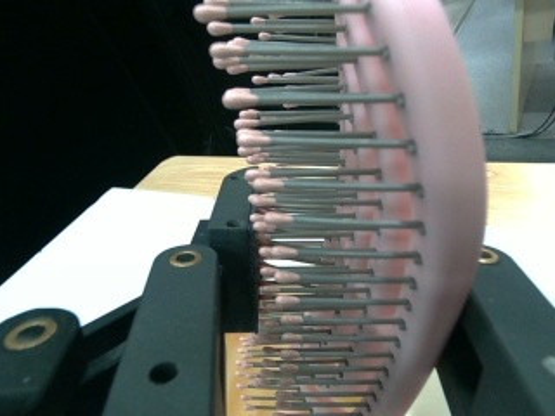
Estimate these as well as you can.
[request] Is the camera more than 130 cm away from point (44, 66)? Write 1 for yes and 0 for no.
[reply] 0
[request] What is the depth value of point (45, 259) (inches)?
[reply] 17.7 in
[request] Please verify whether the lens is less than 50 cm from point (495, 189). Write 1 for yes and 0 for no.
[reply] 1
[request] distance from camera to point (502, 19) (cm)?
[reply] 214.2 cm
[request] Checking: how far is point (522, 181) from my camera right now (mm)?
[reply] 312 mm
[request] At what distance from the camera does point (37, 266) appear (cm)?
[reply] 44.4 cm
